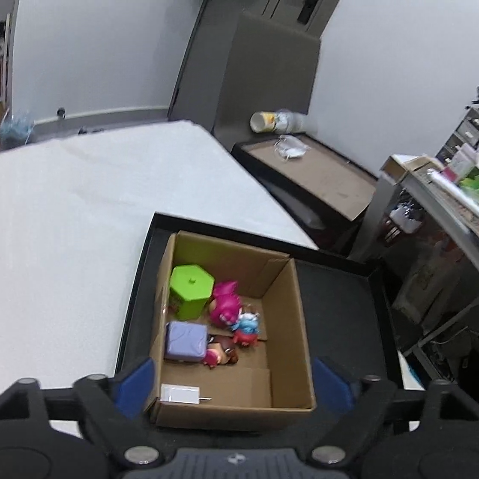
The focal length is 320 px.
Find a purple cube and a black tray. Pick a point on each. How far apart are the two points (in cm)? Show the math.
Purple cube: at (187, 339), depth ≈ 33.2 cm
Black tray: at (349, 329), depth ≈ 48.1 cm
Offset in the image plane ≈ 23.1 cm
Depth offset = 48.1 - 33.2 = 14.9 cm
Distance = sqrt(offset in the image plane^2 + depth offset^2) = sqrt(23.1^2 + 14.9^2) = 27.5 cm
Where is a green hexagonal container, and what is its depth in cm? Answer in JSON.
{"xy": [192, 284], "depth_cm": 36.5}
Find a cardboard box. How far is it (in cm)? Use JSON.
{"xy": [263, 393], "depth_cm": 36.3}
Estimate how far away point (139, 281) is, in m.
0.397
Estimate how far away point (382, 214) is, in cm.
56.7
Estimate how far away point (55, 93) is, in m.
1.101
